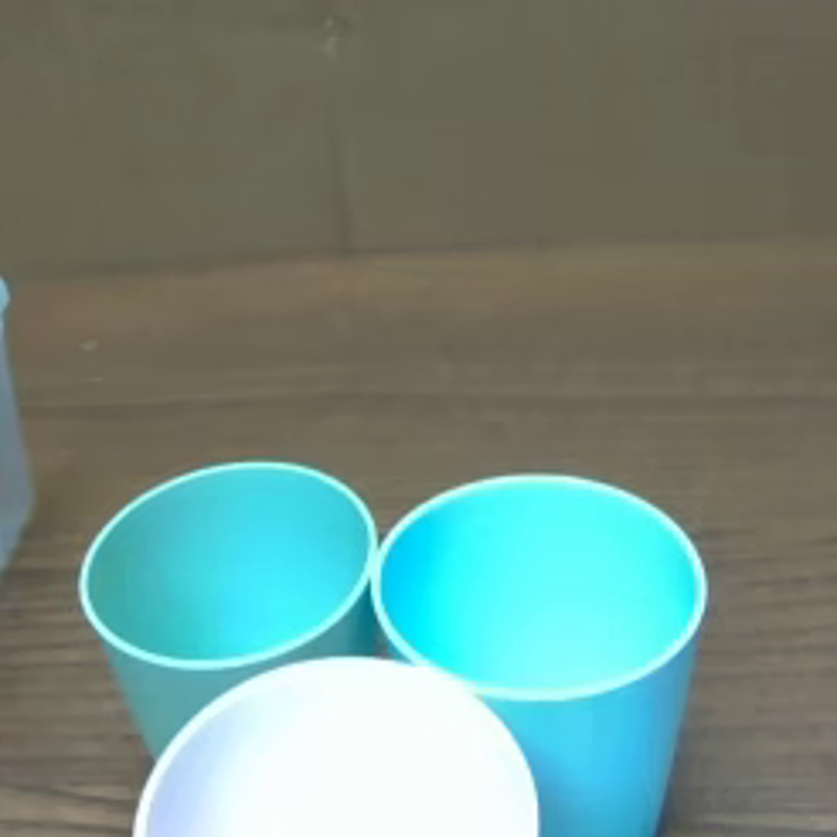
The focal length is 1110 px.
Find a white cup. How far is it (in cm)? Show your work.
Position in the image: (338, 794)
Edges: (148, 784), (532, 784)
Size in the image = 532 - 148 = 384 px
True size: about 7.4 cm
Depth = focal length * true size / size in the image = 1110 * 7.4 / 384 = 21.4 cm
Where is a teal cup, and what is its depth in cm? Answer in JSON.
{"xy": [542, 573], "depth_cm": 29.5}
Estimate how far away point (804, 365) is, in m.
0.480
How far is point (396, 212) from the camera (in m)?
0.622
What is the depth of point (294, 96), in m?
0.600
